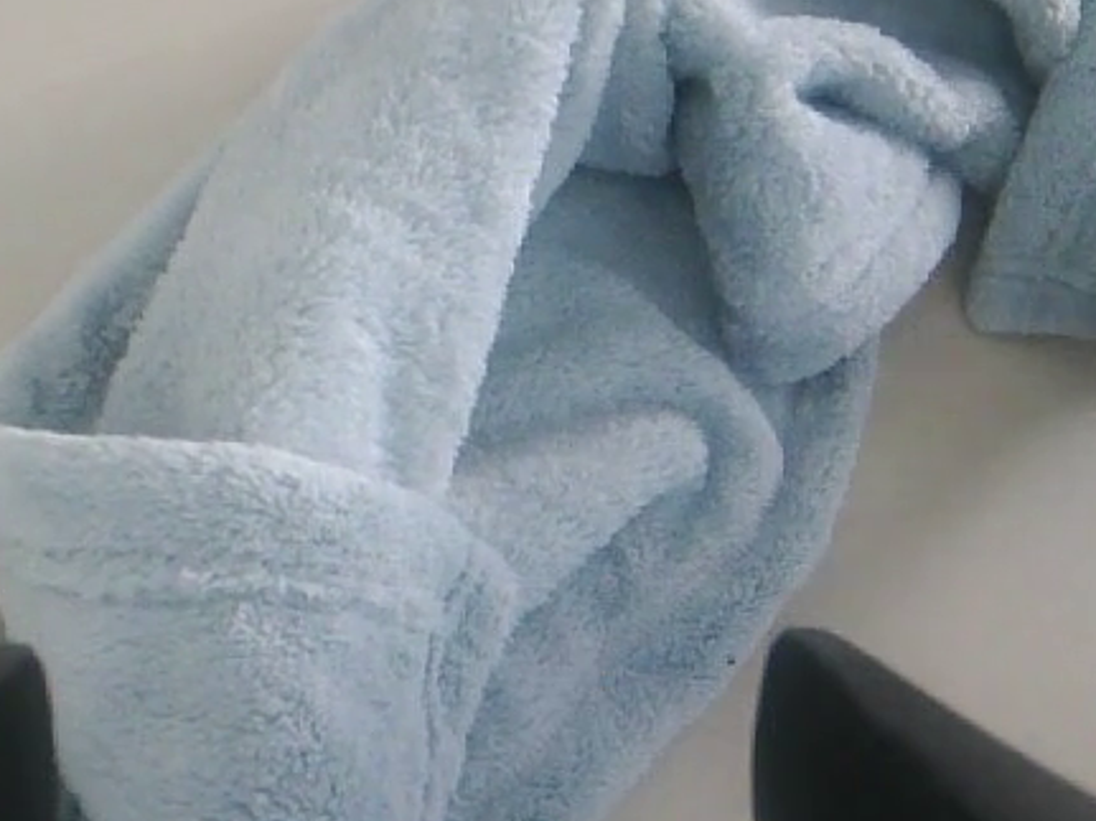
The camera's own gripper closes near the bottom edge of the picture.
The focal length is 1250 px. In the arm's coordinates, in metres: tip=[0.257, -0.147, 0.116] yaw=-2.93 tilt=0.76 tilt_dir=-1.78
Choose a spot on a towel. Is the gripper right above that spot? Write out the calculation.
Towel: at (415, 468)
Where the gripper would land: (239, 814)
Error right in the picture ≈ 0.034 m
Error up in the picture ≈ 0.061 m
Picture right, in the arm's axes = (cos(yaw), sin(yaw)) = (cos(-2.93), sin(-2.93)) = (-0.978, -0.210)
Picture up, in the arm's axes = (-sin(yaw), cos(yaw)) = (0.210, -0.978)
Move = error right · picture right + error up · picture up = 0.034 · (-0.978, -0.210) + 0.061 · (0.210, -0.978) = (-0.020, -0.067) m
Goal = tip + move = (0.257, -0.147) + (-0.020, -0.067) = (0.237, -0.214) m
Length of the move = √((-0.020)² + (-0.067)²) = 0.070 m
Lined up (within 0.02 m)? 0.070 ≥ 0.02, so no
